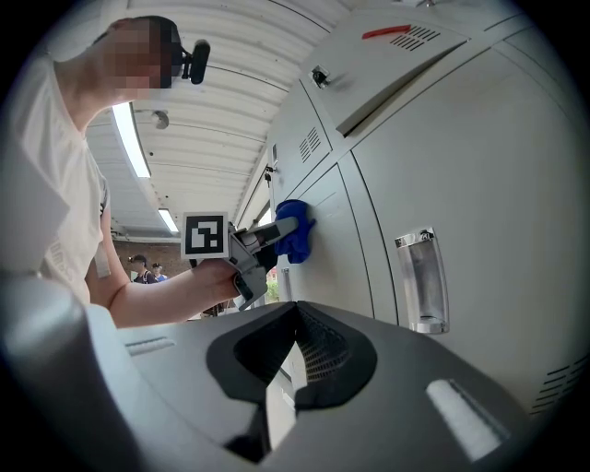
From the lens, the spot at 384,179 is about 15 centimetres away.
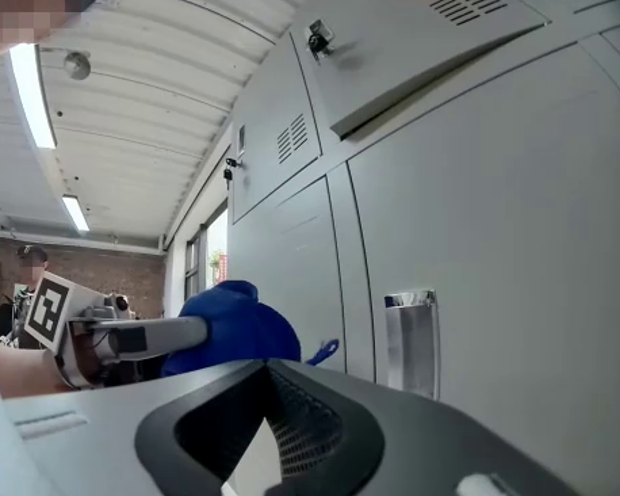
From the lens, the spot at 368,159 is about 20 centimetres away.
